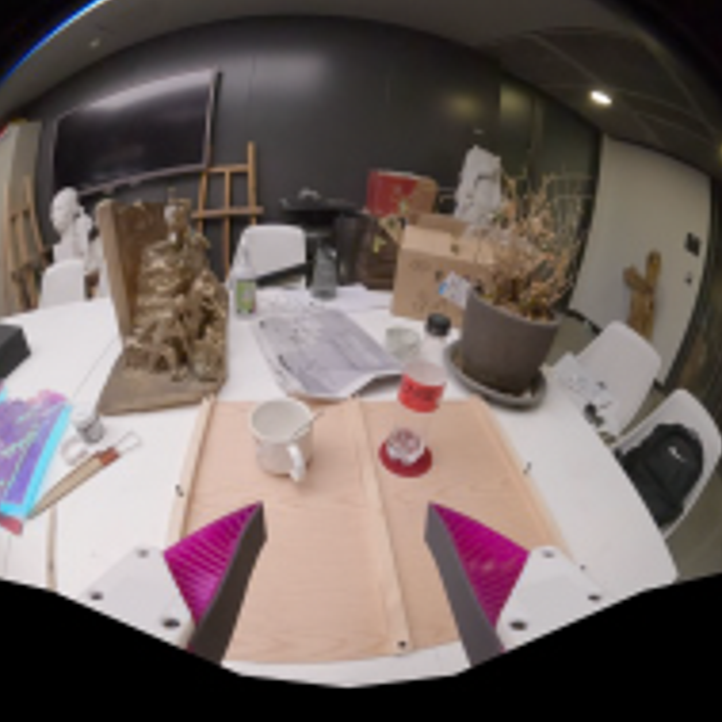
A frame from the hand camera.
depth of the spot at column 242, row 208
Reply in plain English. The spot at column 242, row 208 has a depth from the camera of 2.14 meters.
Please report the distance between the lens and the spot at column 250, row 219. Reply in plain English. Measured from the camera, the spot at column 250, row 219 is 2.23 meters away.
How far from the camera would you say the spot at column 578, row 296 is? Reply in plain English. The picture puts the spot at column 578, row 296 at a depth of 3.51 meters.
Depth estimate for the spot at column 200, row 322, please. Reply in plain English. Along the camera's viewing axis, the spot at column 200, row 322 is 0.71 meters out.
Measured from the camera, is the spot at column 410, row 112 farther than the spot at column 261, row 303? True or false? true
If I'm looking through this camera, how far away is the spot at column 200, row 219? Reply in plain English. In camera coordinates, the spot at column 200, row 219 has a depth of 2.11 meters.
